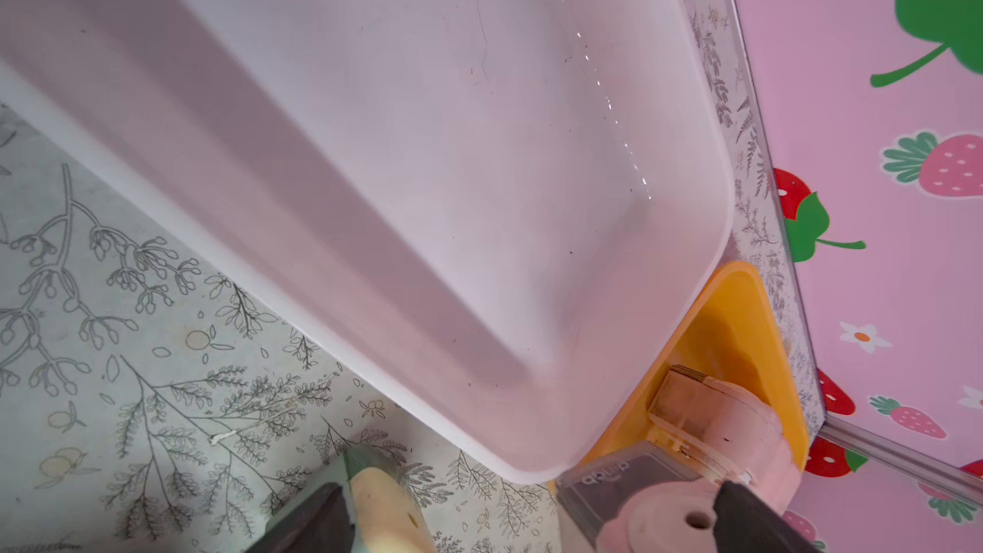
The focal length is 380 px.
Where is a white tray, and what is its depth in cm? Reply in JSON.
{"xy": [331, 91], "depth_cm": 19.7}
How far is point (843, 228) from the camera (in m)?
0.467
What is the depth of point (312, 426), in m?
0.222
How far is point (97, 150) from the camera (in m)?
0.111
